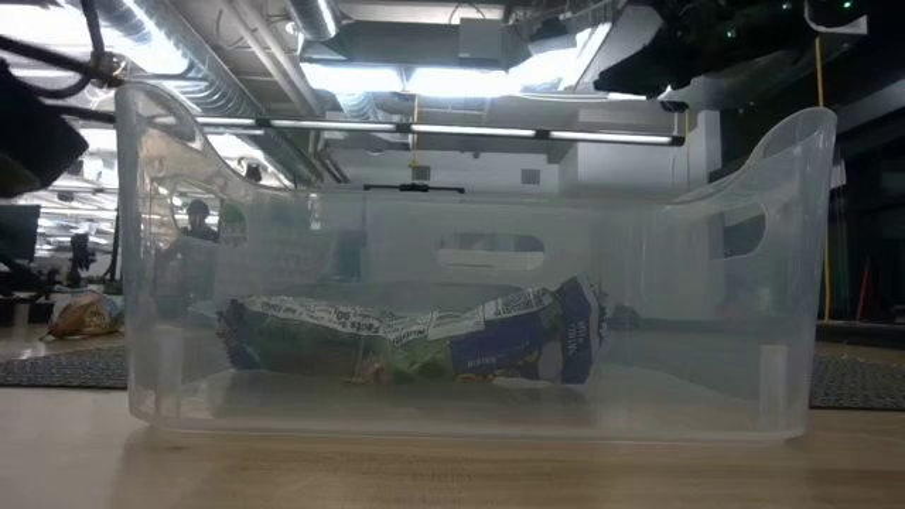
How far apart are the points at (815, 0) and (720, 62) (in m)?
0.094
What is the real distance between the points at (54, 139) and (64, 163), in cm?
1.1
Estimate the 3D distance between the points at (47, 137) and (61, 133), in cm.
0.7
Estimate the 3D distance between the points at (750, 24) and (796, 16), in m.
0.045
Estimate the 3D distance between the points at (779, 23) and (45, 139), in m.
0.617
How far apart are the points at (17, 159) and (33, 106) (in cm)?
2.6
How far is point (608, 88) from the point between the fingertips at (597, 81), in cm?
2.4
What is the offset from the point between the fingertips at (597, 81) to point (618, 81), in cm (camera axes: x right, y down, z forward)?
1.5, 1.0, -2.7
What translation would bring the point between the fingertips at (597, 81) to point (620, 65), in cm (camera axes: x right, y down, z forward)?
1.5, -0.6, -3.0
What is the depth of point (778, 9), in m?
0.476
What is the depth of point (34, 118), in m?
0.209
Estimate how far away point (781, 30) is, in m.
0.479
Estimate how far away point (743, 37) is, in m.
0.483
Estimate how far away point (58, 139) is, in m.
0.217
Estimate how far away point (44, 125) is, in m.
0.212
